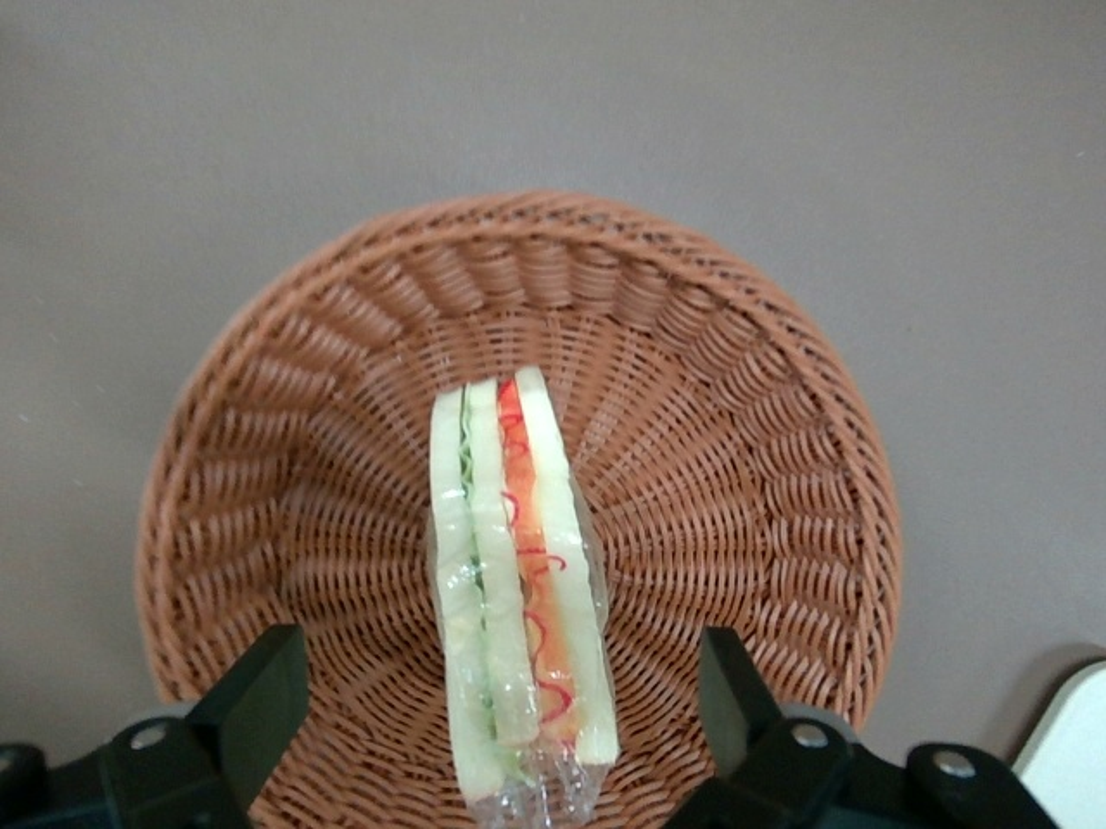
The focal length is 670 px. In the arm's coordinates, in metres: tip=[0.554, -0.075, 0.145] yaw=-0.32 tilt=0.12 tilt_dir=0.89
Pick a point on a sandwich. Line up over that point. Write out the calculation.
Sandwich: pixel (519, 570)
Going straight down, the gripper lands at: (511, 585)
Error right in the image ≈ 0.002 m
Error up in the image ≈ 0.004 m
Image right, in the arm's axes = (cos(yaw), sin(yaw)) = (cos(-0.32), sin(-0.32)) = (0.949, -0.315)
Image up, in the arm's axes = (-sin(yaw), cos(yaw)) = (0.315, 0.949)
Move = error right · image right + error up · image up = 0.002 · (0.949, -0.315) + 0.004 · (0.315, 0.949) = (0.003, 0.003) m
New position = tip + move = (0.554, -0.075) + (0.003, 0.003) = (0.557, -0.072) m
Distance to move = √(0.003² + 0.003²) = 0.004 m
Lined up before the move (within 0.02 m)? 0.004 < 0.02, so yes
